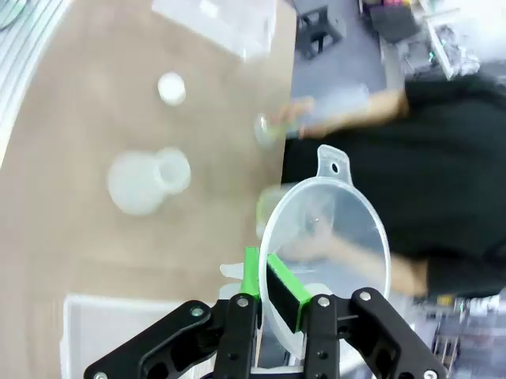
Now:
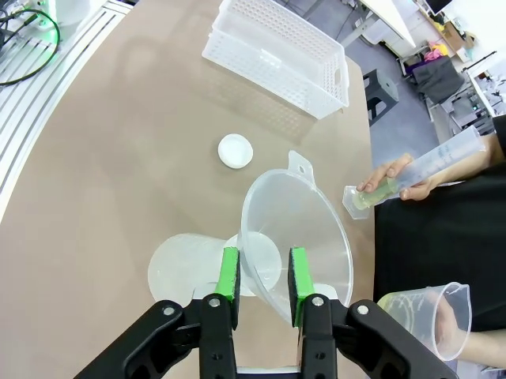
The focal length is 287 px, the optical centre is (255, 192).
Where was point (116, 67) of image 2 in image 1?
[82, 22]
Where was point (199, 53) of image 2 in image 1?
[149, 7]
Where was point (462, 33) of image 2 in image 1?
out of view
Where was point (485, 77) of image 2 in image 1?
[446, 29]
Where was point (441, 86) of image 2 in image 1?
[397, 29]
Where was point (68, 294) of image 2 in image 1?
[53, 197]
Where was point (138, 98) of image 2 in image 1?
[99, 47]
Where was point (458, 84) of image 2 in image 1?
[414, 30]
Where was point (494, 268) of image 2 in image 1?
[377, 194]
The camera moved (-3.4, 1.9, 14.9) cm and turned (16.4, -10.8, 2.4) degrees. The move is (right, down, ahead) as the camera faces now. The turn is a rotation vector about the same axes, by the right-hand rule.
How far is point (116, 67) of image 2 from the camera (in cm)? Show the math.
Same point in image 1: (82, 22)
Lens distortion: too large to triangulate
Depth ≈ 37.7 cm
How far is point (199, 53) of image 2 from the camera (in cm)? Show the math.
Same point in image 1: (149, 7)
Lens distortion: too large to triangulate
Depth ≈ 46.7 cm
